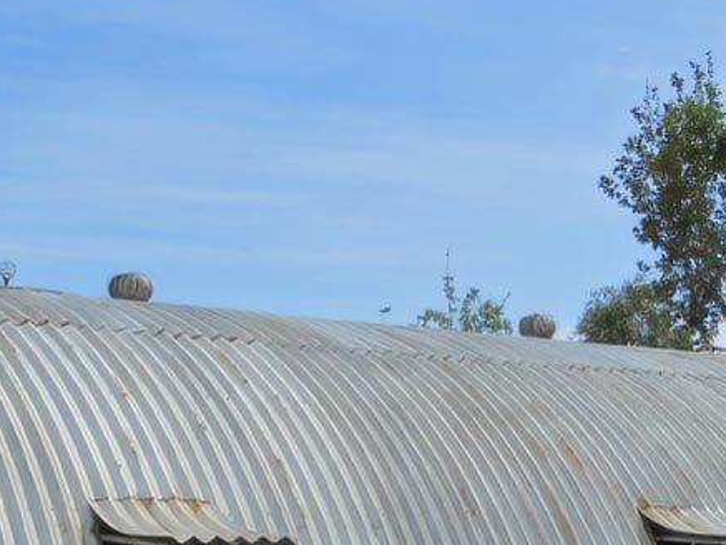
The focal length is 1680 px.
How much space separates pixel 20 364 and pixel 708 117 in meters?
29.0

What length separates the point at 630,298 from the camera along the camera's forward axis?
160 feet

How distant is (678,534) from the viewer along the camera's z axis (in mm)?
16783

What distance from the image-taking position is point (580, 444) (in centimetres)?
1765

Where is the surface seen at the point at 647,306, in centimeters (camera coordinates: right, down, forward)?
(771, 98, 4698)

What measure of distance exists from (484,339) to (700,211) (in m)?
22.0

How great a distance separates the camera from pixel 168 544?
12.7 m

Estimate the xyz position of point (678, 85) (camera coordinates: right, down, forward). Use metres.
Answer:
(7.42, -4.38, 41.32)

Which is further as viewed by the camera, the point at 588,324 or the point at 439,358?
the point at 588,324

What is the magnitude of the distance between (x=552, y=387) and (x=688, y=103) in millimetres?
23572

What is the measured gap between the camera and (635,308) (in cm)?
4813

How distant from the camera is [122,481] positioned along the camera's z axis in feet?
44.4

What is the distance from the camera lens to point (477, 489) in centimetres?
1602

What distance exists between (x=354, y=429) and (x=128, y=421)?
251cm

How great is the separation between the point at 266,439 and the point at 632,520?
13.8 ft

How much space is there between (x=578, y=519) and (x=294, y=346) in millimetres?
3296

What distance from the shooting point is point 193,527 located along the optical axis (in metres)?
13.0

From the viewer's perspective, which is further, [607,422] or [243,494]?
[607,422]

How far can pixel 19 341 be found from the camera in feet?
48.1

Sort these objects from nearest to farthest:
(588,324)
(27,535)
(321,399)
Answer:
1. (27,535)
2. (321,399)
3. (588,324)

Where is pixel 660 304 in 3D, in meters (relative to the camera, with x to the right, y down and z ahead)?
(7.52, 0.87, 43.82)

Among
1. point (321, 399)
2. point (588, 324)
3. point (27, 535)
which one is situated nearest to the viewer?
point (27, 535)

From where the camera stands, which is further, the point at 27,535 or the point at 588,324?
the point at 588,324
